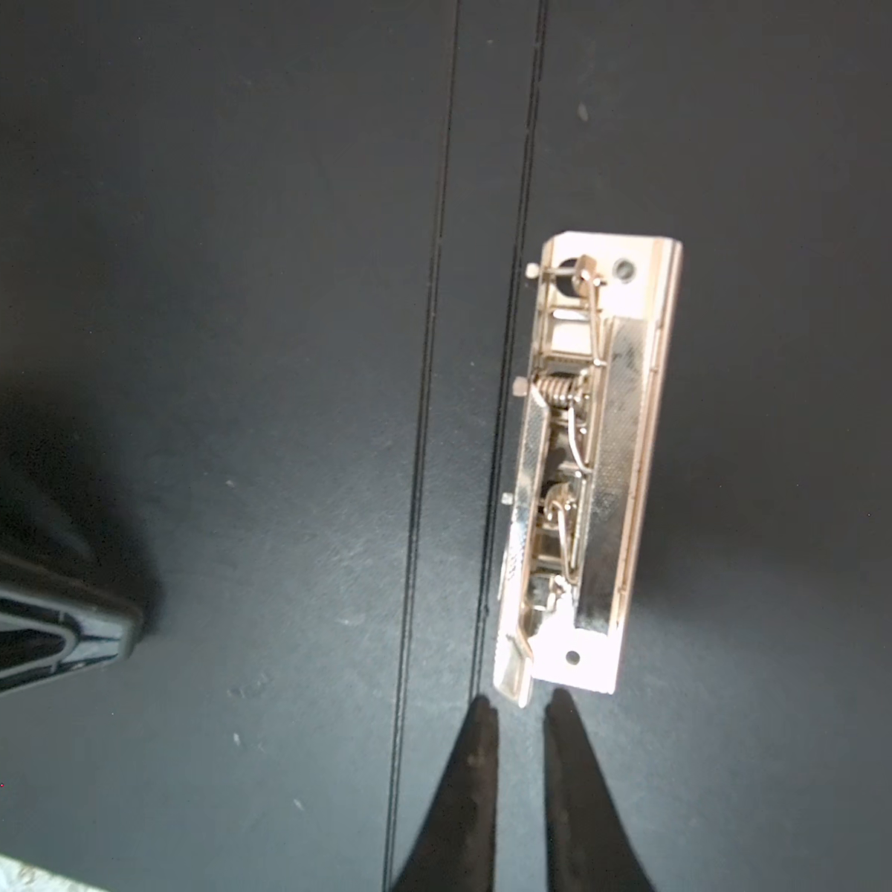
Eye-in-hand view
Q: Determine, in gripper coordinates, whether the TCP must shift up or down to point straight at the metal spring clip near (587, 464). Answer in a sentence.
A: It's up.
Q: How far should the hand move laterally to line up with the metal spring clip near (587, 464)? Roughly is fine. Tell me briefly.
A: Roughly 21 millimeters right.
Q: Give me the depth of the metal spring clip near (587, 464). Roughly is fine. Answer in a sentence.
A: I'd say 131 millimeters.
